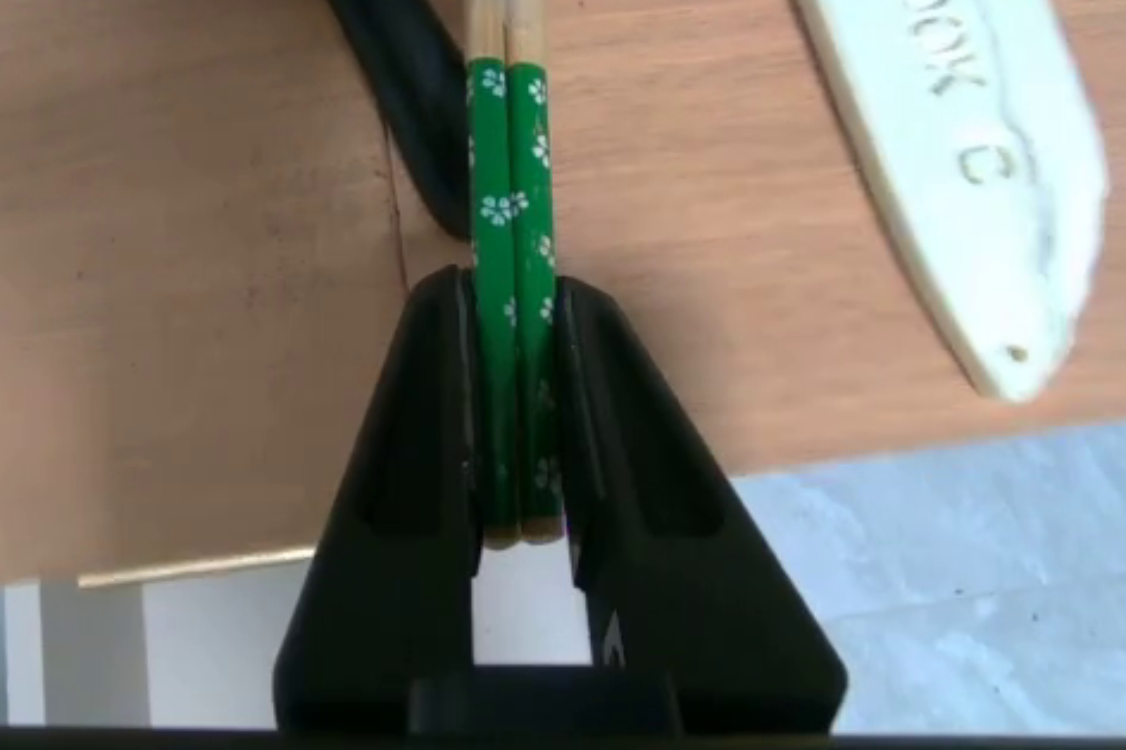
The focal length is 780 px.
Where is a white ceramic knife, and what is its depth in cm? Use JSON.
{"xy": [946, 120], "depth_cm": 14.7}
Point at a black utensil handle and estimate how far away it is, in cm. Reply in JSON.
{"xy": [374, 48], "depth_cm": 15.4}
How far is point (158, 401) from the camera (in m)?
0.153
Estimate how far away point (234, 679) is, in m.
0.519
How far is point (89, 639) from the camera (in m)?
0.443
